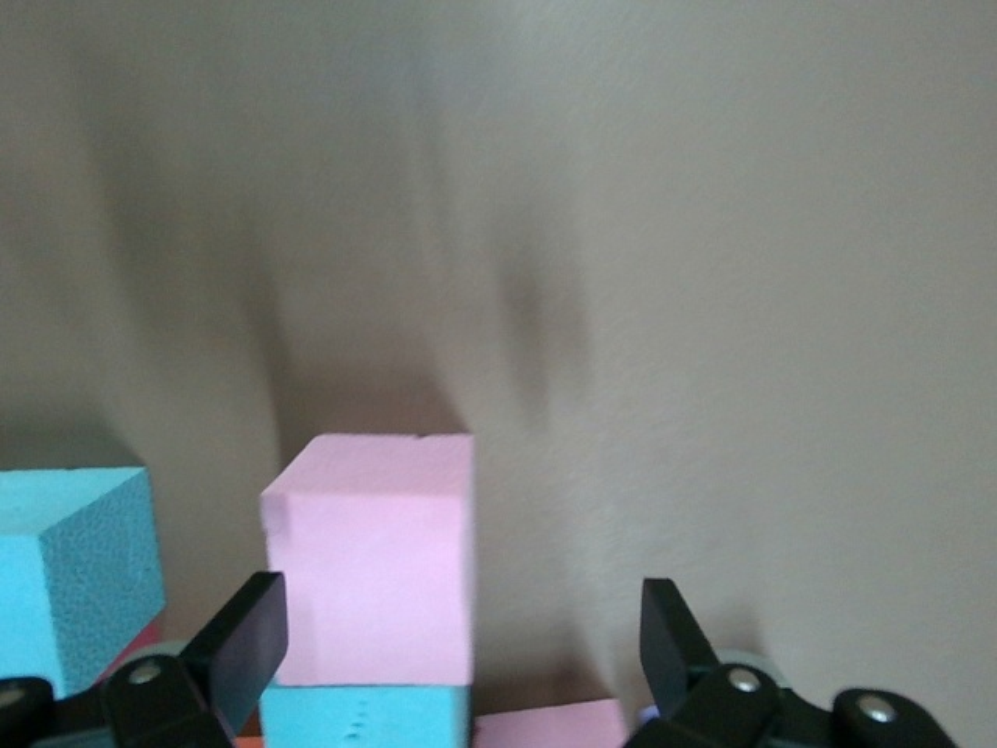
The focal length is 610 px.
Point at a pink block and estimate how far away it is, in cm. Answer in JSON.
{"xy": [368, 529], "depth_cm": 17.3}
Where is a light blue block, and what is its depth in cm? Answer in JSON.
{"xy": [81, 577], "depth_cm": 19.2}
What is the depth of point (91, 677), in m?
0.196
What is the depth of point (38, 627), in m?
0.179
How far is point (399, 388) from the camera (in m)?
0.226
